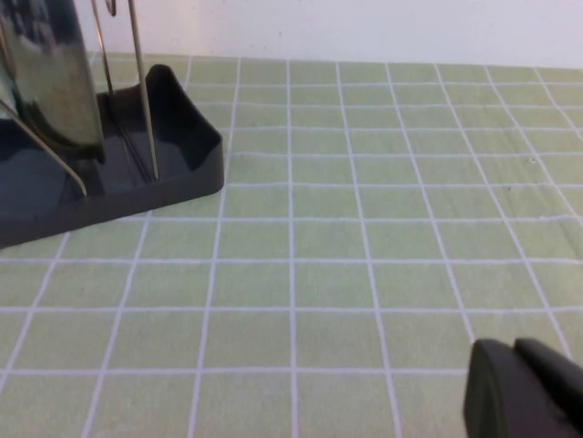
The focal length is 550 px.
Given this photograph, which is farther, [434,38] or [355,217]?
[434,38]

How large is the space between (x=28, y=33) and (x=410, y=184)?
0.26 metres

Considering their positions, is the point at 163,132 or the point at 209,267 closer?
the point at 209,267

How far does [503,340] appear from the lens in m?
0.30

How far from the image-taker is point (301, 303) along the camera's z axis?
1.041 ft

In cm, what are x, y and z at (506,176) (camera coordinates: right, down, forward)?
(16.2, -4.0, 41.4)

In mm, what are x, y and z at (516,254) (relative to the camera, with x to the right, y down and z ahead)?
(144, 15, 353)

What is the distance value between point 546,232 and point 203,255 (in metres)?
0.23

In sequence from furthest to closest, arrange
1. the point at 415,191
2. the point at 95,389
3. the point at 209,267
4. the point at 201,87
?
the point at 201,87 > the point at 415,191 > the point at 209,267 > the point at 95,389

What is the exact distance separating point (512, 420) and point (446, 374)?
21.2 centimetres

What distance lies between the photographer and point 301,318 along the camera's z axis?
0.31m

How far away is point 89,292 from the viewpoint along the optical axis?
32.1cm

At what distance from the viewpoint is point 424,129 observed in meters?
0.46

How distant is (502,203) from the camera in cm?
39.0

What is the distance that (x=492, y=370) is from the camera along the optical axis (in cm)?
10.0

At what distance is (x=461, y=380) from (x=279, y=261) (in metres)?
0.12

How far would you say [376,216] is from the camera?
0.38m

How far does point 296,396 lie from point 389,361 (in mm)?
53

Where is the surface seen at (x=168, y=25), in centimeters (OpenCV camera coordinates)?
(-11.6, -19.7, 53.3)

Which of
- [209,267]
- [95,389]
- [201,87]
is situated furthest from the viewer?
[201,87]

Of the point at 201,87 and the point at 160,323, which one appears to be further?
the point at 201,87

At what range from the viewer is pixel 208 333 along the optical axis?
0.30 metres

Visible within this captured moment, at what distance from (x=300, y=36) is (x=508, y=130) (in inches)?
8.46
